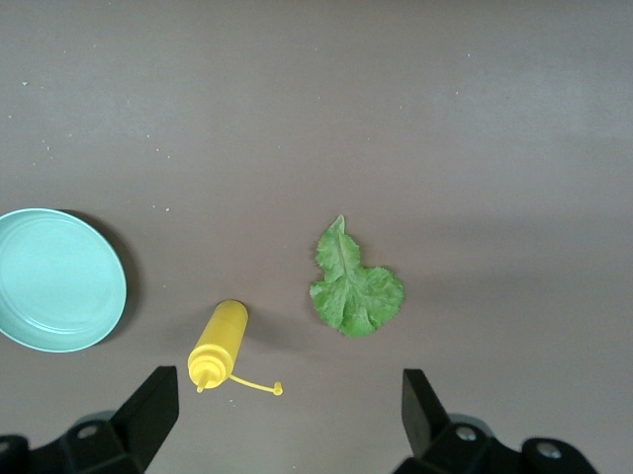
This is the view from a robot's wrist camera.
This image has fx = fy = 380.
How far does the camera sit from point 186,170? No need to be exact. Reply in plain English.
Maybe 19 in.
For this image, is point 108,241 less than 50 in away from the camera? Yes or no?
Yes.
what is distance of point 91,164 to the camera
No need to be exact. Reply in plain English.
Roughly 19 in from the viewpoint.
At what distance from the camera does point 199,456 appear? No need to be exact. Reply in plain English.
Point 199,456 sits about 23 in away.
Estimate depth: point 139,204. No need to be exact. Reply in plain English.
Somewhere near 20 in.
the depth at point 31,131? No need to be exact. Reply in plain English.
Approximately 19 in.
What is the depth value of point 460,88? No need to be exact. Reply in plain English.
It's 19 in away.
